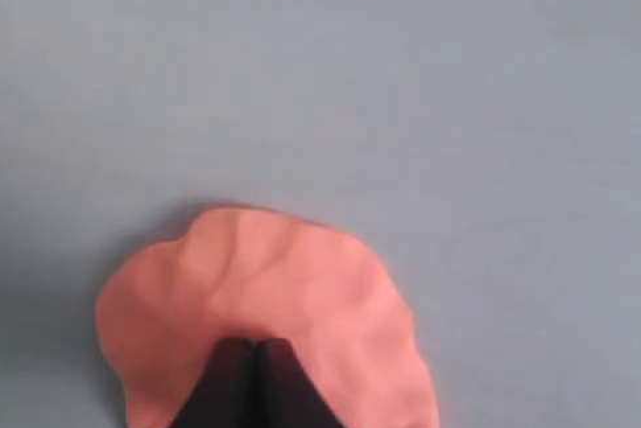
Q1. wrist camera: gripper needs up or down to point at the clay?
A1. up

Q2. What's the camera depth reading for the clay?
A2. 0.127 m

